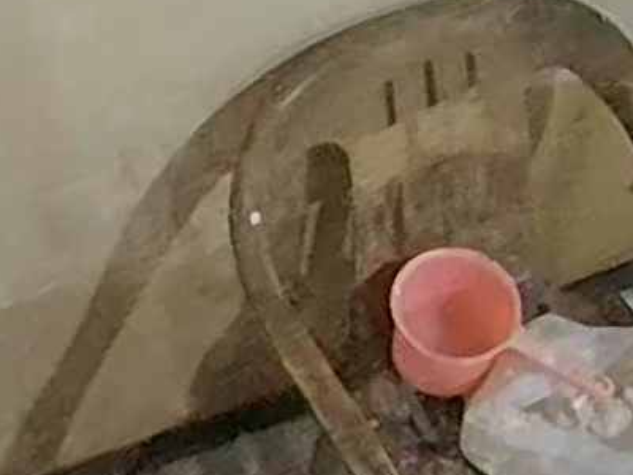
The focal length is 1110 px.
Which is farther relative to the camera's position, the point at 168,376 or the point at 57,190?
the point at 168,376

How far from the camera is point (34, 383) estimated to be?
153.2 cm

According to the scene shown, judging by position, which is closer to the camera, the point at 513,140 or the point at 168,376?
the point at 513,140

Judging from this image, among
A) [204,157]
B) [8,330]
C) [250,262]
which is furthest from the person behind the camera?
[8,330]

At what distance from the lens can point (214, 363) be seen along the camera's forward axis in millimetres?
1615

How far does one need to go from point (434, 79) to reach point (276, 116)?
0.18 metres

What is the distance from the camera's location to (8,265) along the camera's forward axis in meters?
1.26

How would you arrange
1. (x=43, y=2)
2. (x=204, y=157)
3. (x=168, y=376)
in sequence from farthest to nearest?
(x=168, y=376) > (x=204, y=157) > (x=43, y=2)

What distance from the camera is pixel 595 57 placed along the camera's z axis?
4.322ft

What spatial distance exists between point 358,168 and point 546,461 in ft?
1.28

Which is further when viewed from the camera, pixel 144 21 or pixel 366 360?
pixel 366 360

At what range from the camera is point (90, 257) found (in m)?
1.33

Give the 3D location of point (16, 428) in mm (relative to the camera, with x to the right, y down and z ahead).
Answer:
(-407, 260, 1553)

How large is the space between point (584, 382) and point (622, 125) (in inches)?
14.20

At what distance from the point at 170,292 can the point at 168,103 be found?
1.336ft

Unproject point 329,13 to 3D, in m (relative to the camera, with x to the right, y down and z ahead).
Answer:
(0.014, -0.236, 1.175)

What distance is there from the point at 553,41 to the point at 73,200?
23.89 inches

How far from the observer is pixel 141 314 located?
1571 millimetres

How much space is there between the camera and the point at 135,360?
1.60 m

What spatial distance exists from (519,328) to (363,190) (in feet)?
0.78

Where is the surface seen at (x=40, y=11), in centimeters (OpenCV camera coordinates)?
(-26.3, -21.6, 108.8)

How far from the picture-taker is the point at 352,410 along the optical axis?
103.4cm

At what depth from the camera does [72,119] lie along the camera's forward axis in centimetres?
119.6
